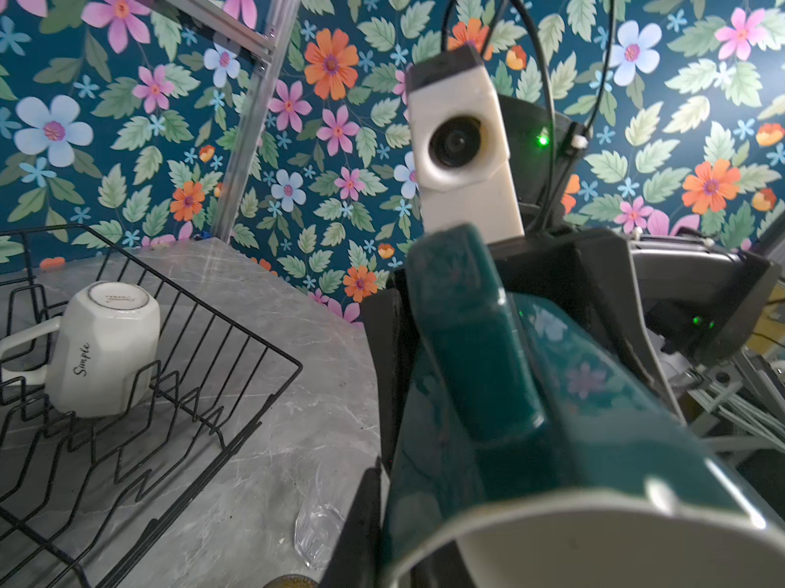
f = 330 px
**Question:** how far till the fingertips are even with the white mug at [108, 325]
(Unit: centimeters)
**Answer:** 19.9 cm.

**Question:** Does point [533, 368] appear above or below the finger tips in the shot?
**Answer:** Above.

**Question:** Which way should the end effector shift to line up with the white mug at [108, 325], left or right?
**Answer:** Left.

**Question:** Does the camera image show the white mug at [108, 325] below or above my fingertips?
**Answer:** Above.

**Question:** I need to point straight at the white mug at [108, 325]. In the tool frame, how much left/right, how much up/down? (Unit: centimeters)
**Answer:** 26.0 cm left / 6.7 cm down.

